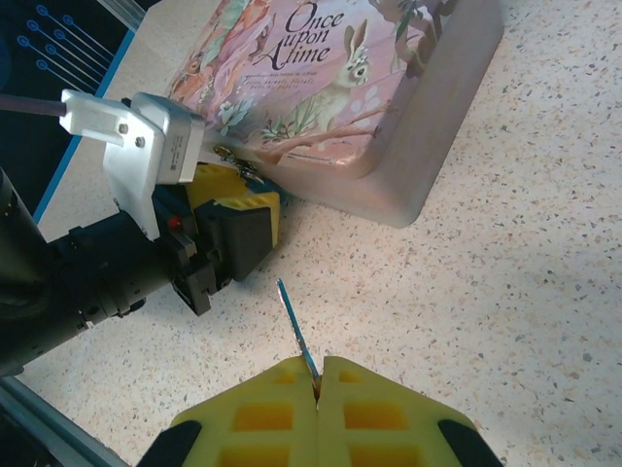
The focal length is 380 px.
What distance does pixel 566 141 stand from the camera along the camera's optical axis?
0.721 ft

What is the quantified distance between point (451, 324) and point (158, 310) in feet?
0.897

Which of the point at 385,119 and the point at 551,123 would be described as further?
the point at 551,123

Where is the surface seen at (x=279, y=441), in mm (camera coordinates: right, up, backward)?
(-5, -32, -60)

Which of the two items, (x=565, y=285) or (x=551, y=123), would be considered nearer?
(x=565, y=285)

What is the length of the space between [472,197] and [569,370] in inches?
4.26

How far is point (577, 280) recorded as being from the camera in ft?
0.624

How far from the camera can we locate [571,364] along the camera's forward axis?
178mm

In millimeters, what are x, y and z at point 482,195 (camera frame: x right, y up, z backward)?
(106, 26, -235)

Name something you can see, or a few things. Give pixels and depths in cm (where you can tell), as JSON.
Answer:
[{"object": "speckled table", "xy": [506, 291], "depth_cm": 20.6}, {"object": "pink illustrated tin box", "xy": [330, 88], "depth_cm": 22.1}, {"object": "thin dark bluish key", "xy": [294, 326]}]

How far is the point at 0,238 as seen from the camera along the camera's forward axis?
6.03 inches

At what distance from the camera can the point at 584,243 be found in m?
0.195

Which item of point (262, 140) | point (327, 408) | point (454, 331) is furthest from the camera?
point (262, 140)

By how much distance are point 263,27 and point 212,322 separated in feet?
0.790

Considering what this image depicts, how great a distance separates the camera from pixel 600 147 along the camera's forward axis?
0.209 metres

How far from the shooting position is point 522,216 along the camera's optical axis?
8.54 inches

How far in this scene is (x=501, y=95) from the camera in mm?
255

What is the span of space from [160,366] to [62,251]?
0.160 m
